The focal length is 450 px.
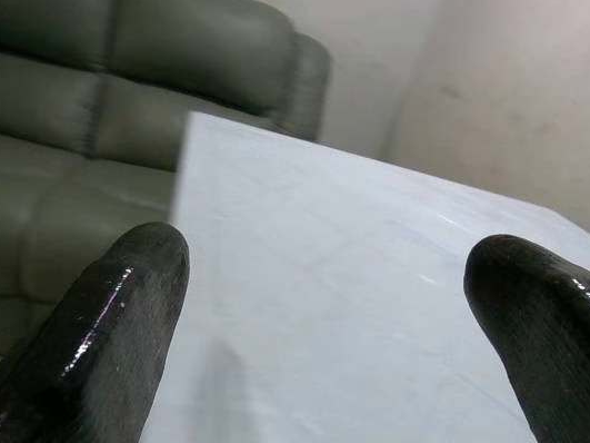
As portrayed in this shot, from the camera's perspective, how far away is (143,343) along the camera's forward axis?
75 mm

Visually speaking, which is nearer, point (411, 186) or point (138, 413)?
point (138, 413)

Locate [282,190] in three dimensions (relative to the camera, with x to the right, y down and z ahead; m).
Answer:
(-0.013, -0.033, 0.493)

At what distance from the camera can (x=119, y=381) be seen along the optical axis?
0.219 ft

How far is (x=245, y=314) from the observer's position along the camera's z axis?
26.3 centimetres

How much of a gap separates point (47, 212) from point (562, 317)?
0.943 meters

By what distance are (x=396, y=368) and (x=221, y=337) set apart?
0.330 feet

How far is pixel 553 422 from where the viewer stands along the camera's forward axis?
73 millimetres

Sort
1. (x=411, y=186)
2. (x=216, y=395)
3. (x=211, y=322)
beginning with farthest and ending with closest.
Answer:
(x=411, y=186) > (x=211, y=322) > (x=216, y=395)

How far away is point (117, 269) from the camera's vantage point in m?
0.074

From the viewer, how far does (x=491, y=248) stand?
9.4 cm

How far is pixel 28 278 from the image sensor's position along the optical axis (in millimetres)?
864

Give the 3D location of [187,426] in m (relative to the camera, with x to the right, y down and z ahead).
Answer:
(-0.043, 0.081, 0.181)

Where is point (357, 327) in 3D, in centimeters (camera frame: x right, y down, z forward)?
(3.9, 6.7, 28.6)

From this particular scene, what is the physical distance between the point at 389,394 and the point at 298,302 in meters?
0.082

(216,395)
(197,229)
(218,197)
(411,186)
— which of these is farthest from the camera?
(411,186)

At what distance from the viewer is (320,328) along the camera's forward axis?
0.273 m

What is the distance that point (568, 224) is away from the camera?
32.39 inches

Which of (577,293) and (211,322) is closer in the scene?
(577,293)

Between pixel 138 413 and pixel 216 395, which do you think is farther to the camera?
pixel 216 395

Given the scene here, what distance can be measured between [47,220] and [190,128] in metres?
0.414

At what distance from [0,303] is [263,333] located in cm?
86.6

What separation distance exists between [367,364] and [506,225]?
506 mm
